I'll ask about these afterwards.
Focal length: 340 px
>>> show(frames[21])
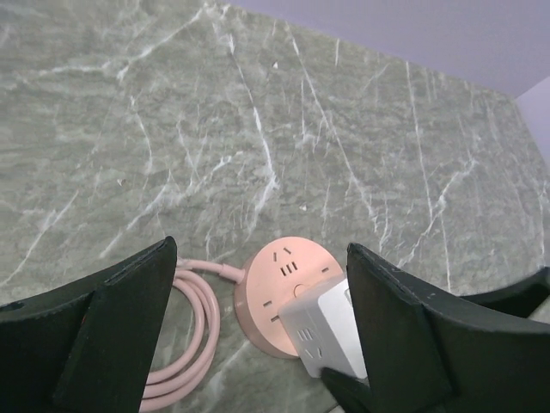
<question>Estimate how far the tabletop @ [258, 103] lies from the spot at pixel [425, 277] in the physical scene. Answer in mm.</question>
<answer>284 millimeters</answer>
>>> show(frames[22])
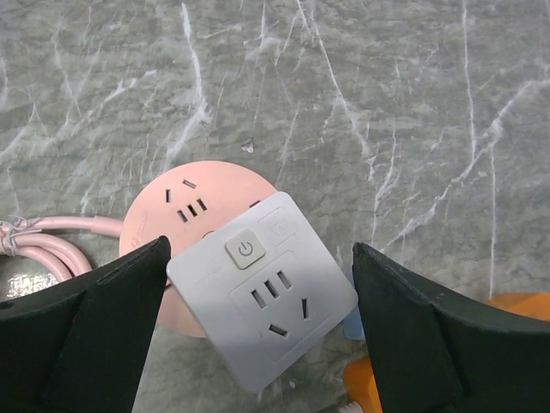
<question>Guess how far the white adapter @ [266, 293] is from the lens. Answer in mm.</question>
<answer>129 millimeters</answer>
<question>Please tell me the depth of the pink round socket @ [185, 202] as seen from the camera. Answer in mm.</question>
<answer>189 millimeters</answer>
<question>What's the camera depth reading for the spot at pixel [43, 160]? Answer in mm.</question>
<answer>206 millimeters</answer>
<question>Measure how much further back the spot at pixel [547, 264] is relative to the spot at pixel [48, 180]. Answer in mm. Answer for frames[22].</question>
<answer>74 millimeters</answer>
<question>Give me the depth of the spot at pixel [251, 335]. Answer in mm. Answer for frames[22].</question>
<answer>124 millimeters</answer>
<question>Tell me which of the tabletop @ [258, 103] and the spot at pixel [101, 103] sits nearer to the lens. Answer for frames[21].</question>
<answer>the spot at pixel [101, 103]</answer>
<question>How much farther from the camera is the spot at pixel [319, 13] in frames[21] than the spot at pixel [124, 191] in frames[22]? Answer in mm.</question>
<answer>267 millimeters</answer>
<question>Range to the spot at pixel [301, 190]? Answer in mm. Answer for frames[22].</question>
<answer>243 millimeters</answer>
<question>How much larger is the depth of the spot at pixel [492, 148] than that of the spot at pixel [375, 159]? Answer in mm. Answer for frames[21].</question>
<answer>156 millimeters</answer>
